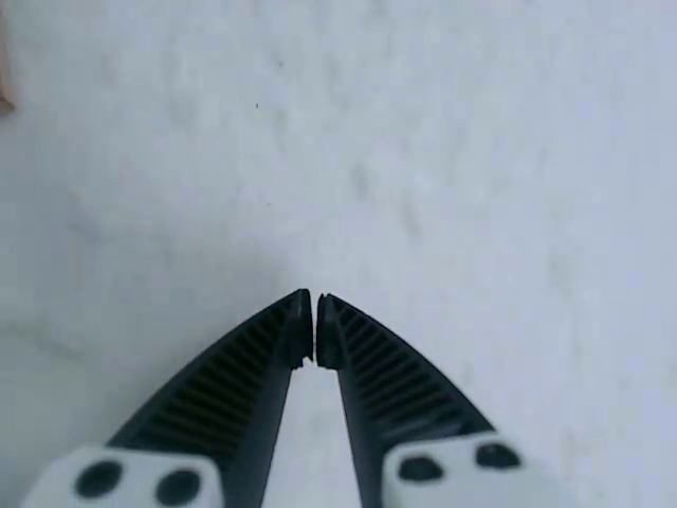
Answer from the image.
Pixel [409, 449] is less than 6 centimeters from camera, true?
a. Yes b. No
b
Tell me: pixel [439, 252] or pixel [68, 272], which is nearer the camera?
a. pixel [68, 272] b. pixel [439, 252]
a
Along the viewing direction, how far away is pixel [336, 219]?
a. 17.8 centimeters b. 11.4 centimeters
a
